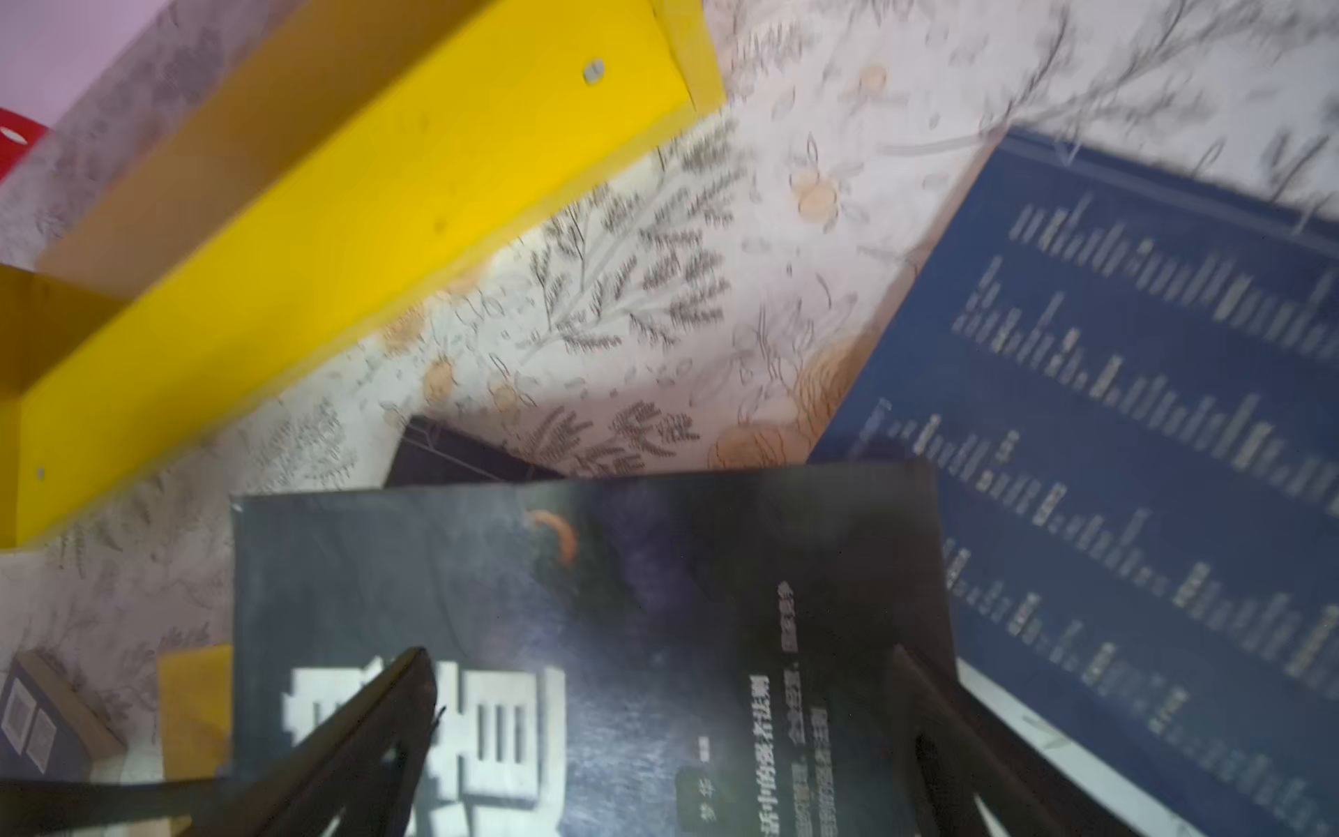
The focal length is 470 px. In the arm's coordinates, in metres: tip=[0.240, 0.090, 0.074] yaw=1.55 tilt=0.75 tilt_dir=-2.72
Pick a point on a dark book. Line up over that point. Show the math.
Dark book: at (657, 629)
Spot straight below the gripper: (706, 633)
Gap right in the image ≈ -0.014 m
Gap up in the image ≈ 0.000 m
Image right, in the arm's axes = (cos(yaw), sin(yaw)) = (cos(1.55), sin(1.55)) = (0.021, 1.000)
Image up, in the arm's axes = (-sin(yaw), cos(yaw)) = (-1.000, 0.021)
Move = gap right * image right + gap up * image up = -0.014 * (0.021, 1.000) + 0.000 * (-1.000, 0.021) = (0.000, -0.014) m
New position = tip + move = (0.240, 0.090) + (0.000, -0.014) = (0.240, 0.076) m
Distance to move = sqrt(0.000^2 + (-0.014)^2) = 0.014 m
Lined up already (within 0.02 m)? 0.014 < 0.02, so yes
